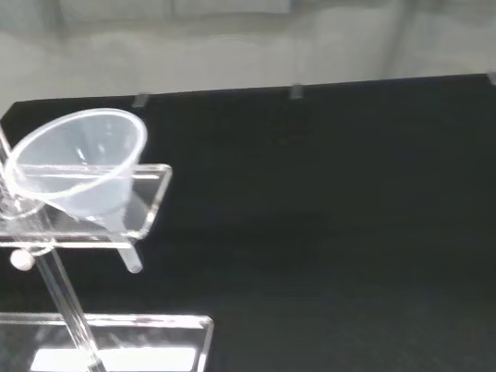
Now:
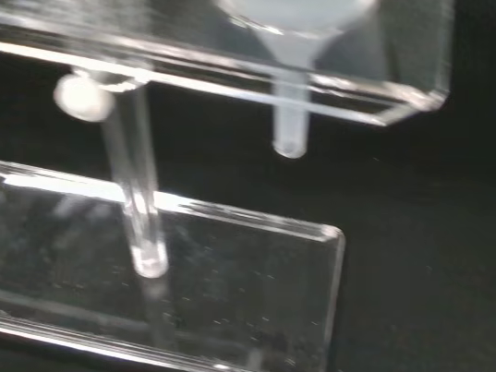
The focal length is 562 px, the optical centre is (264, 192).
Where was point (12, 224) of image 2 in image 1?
[10, 349]
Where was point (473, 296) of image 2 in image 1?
[294, 341]
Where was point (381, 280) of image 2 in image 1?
[238, 341]
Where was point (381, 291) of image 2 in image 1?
[237, 348]
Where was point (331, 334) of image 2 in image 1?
out of view
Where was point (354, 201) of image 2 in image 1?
[224, 297]
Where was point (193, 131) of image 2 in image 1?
[124, 273]
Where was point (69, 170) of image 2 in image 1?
[45, 311]
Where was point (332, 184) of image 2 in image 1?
[211, 289]
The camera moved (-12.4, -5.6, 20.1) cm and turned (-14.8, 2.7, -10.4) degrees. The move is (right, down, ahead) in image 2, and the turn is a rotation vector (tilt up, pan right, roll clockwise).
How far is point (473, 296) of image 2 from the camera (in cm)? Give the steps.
In image 1: (294, 341)
Lens distortion: small
With the camera's turn undone = (294, 341) rotated by (14.8, -2.7, 10.4) degrees = (253, 194)
Shift in x = 253 - 473 = -220 px
Pixels from centre = 253 - 264 = -11 px
Depth = (focal length * move right - pixels from centre * move ahead) / shift = (562 * (-12.4) - (-11) * 20.1) / (-220) = (-6968.8 - (-221.1)) / (-220) = -6747.7 / (-220) = 30.7 cm
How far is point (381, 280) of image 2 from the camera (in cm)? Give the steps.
In image 1: (238, 341)
Lens distortion: small
With the camera's turn undone = (238, 341) rotated by (14.8, -2.7, 10.4) degrees = (200, 184)
Shift in x = 200 - 381 = -181 px
Pixels from centre = 200 - 264 = -64 px
Depth = (focal length * move right - pixels from centre * move ahead) / shift = (562 * (-12.4) - (-64) * 20.1) / (-181) = (-6968.8 - (-1286.4)) / (-181) = -5682.4 / (-181) = 31.4 cm
